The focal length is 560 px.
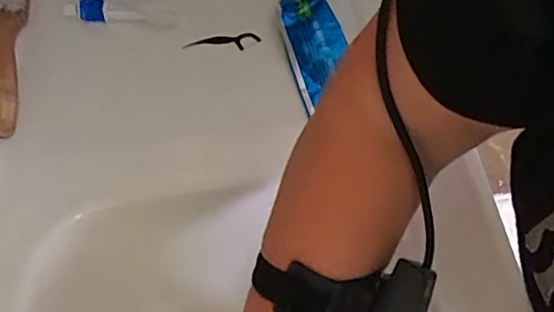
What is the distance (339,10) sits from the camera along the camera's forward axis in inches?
24.48

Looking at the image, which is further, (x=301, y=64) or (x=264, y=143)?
(x=264, y=143)

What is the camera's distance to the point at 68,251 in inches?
17.43

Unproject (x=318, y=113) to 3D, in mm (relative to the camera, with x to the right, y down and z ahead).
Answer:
(26, -26, 342)

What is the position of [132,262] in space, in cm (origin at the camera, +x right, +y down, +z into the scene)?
(-12.2, 9.0, 46.7)

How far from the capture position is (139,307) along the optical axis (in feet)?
1.548

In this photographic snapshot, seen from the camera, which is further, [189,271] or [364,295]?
[189,271]

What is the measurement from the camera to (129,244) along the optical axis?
463 millimetres

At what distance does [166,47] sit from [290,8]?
0.122 m

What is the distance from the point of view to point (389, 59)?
11.34 inches

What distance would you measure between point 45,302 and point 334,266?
0.838 feet

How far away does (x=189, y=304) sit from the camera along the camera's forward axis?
487 millimetres

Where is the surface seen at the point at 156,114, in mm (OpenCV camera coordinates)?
(-115, -39, 532)

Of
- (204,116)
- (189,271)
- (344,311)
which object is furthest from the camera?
(204,116)

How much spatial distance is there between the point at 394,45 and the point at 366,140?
5.2 centimetres

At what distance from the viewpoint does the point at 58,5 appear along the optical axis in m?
0.538

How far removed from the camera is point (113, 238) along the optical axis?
1.497 ft

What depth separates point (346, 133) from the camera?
312 mm

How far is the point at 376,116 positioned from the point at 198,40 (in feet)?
0.919

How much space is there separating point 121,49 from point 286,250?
29.2cm

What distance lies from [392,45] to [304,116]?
28.1cm

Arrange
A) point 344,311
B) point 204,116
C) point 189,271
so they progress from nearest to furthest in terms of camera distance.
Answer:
point 344,311 → point 189,271 → point 204,116
